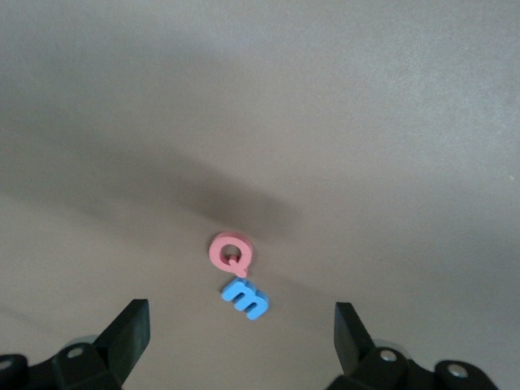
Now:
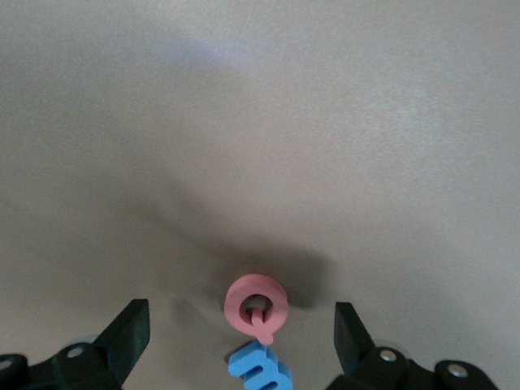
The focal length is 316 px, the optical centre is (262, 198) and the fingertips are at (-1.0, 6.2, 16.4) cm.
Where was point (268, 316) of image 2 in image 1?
[239, 258]
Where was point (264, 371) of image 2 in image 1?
[246, 296]
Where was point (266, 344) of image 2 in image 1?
[243, 277]
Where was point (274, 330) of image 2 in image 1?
[245, 267]
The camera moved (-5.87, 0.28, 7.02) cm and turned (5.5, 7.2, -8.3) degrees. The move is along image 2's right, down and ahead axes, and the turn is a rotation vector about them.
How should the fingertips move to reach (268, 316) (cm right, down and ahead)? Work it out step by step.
In image 1: (239, 258)
Lens distortion: small
Without the rotation = (239, 258) rotated by (-5.5, -7.2, 8.3) degrees = (186, 284)
Disparity in x = 186 − 268 = -82 px
Pixels from centre = 186 − 262 = -76 px
Depth = (focal length × move right − pixels from centre × move ahead) ÷ disparity = (316 × (-5.87) − (-76) × 7.02) ÷ (-82) = (-1854.92 − (-533.52)) ÷ (-82) = -1321.4 ÷ (-82) = 16.1 cm
Right of the camera = (x − centre x) × depth ÷ focal length = (268 − 262) × 16.1 ÷ 316 = 0.3 cm
Down from the camera = (y − centre y) × depth ÷ focal length = (316 − 198) × 16.1 ÷ 316 = 6.0 cm
Offset = (right, down, depth) − fingertips = (0.3, 6.0, 16.1) − (-1.0, 6.2, 16.4) = (1.3, -0.2, -0.3) cm
Would the fingertips close on that exact spot? yes
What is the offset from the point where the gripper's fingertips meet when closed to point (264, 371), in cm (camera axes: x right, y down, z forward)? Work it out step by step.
In image 1: (246, 296)
Lens distortion: small
Without the rotation = (246, 296) rotated by (-5.5, -7.2, 8.3) degrees = (187, 326)
Disparity in x = 187 − 264 = -77 px
Pixels from centre = 187 − 262 = -75 px
Depth = (focal length × move right − pixels from centre × move ahead) ÷ disparity = (316 × (-5.87) − (-75) × 7.02) ÷ (-77) = (-1854.92 − (-526.5)) ÷ (-77) = -1328.42 ÷ (-77) = 17.3 cm
Right of the camera = (x − centre x) × depth ÷ focal length = (264 − 262) × 17.3 ÷ 316 = 0.1 cm
Down from the camera = (y − centre y) × depth ÷ focal length = (371 − 198) × 17.3 ÷ 316 = 9.5 cm
Offset = (right, down, depth) − fingertips = (0.1, 9.5, 17.3) − (-1.0, 6.2, 16.4) = (1.1, 3.3, 0.9) cm
Would the fingertips close on that exact spot? no
